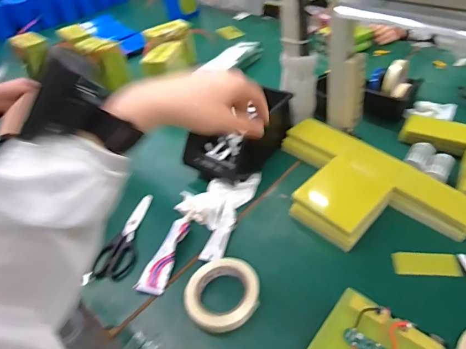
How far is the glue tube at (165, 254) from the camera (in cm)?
65.7
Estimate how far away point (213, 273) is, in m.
0.574
